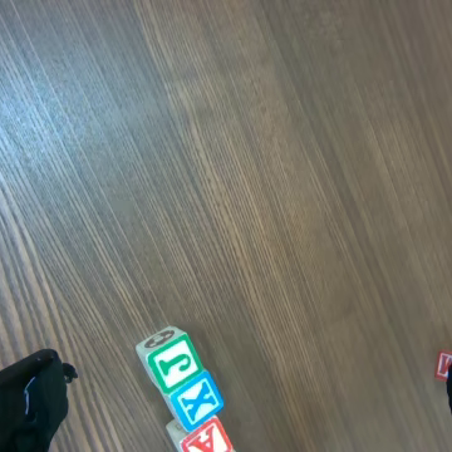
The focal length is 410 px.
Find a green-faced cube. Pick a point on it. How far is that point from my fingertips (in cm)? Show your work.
Where the fingertips would meet: at (260, 371), depth ≈ 9.5 cm
Green-faced cube: at (167, 353), depth ≈ 25.8 cm
Forward = object depth - fingertip depth = 25.8 - 9.5 = 16.3 cm
Right of the fingertips ≈ -6.0 cm
Down from the fingertips ≈ 4.6 cm
Straight-line distance = √(forward² + right² + down²) = √(16.3² + (-6.0)² + 4.6²) = 18.0 cm
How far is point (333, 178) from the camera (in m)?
0.372
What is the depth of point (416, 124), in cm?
43.3
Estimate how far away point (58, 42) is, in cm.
26.2
